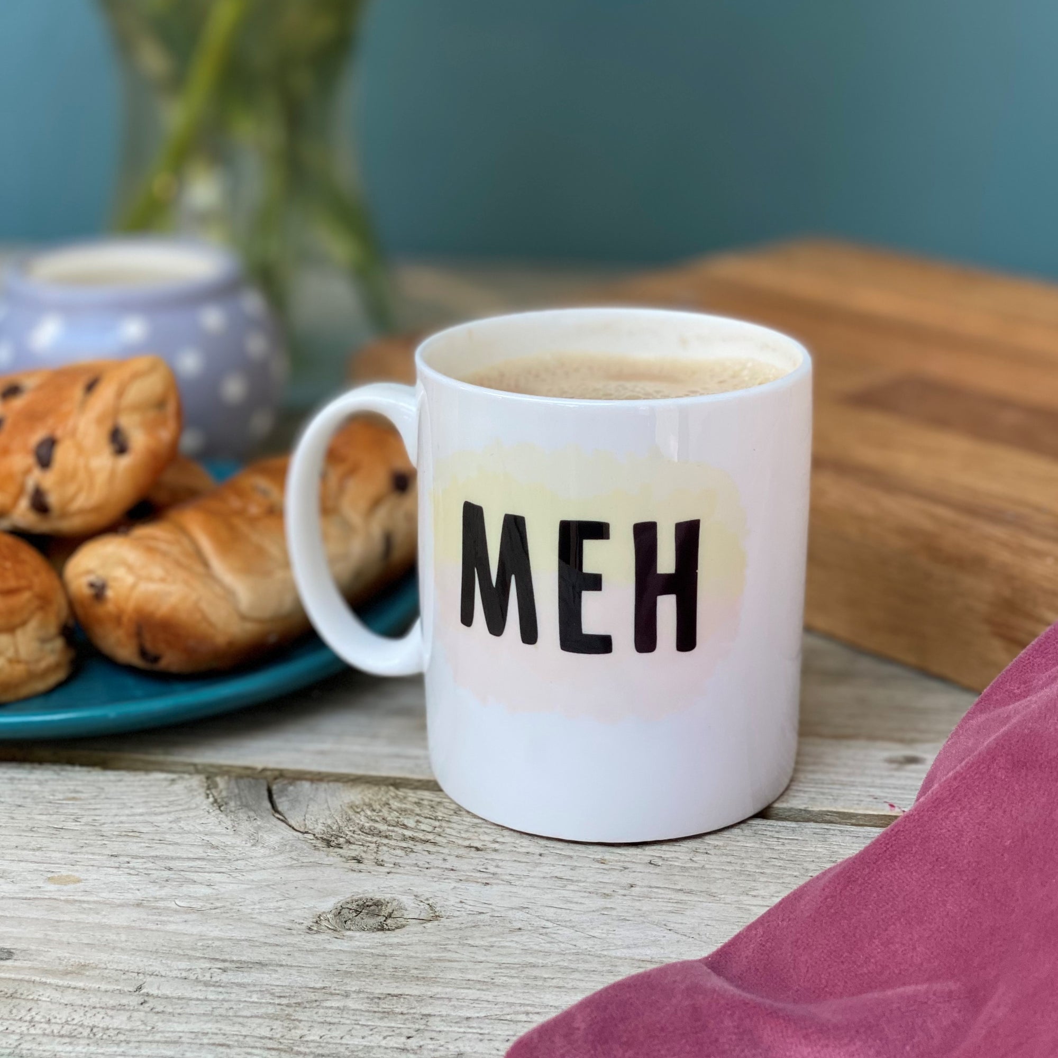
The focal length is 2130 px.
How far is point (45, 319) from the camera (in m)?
0.627
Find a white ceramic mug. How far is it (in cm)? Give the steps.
Location: (591, 580)
Edge pixels: (523, 313), (659, 838)
Size in pixels = sqrt((659 - 523)**2 + (838 - 313)**2) = 542 px
Actual size ~ 11.3 cm
Distance from the camera = focal length * actual size / size in pixels = 2130 * 11.3 / 542 = 44.4 cm
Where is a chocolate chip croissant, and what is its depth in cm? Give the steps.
Location: (244, 558)
Edge pixels: (85, 628), (412, 482)
Size in pixels = sqrt((412 - 85)**2 + (628 - 482)**2) = 358 px
Actual size ~ 8.4 cm
Distance from the camera = focal length * actual size / size in pixels = 2130 * 8.4 / 358 = 50.0 cm
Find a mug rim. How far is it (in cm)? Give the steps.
Location: (614, 403)
Edge pixels: (415, 355), (811, 362)
Size in pixels = sqrt((811 - 415)**2 + (362 - 355)**2) = 396 px
Actual size ~ 8.4 cm
Distance from the camera = focal length * actual size / size in pixels = 2130 * 8.4 / 396 = 45.2 cm
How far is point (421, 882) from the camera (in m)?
0.447
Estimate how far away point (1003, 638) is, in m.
0.512
